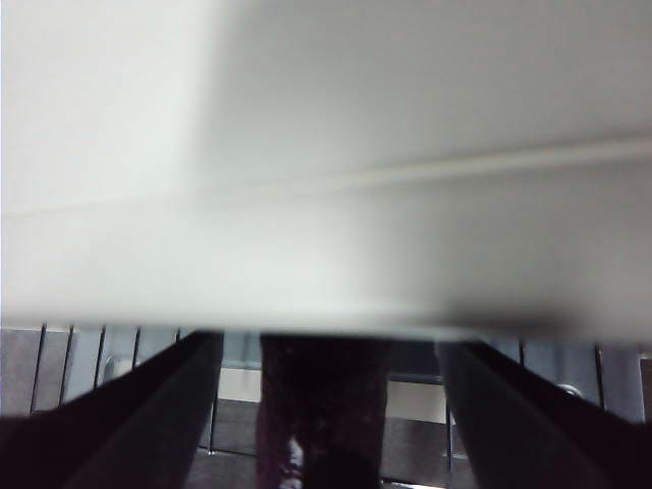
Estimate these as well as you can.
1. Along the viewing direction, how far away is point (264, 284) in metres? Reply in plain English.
Around 0.089 m.
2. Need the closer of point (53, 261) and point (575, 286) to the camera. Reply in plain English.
The nearer one is point (575, 286).
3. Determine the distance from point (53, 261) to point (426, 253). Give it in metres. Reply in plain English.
Around 0.082 m.
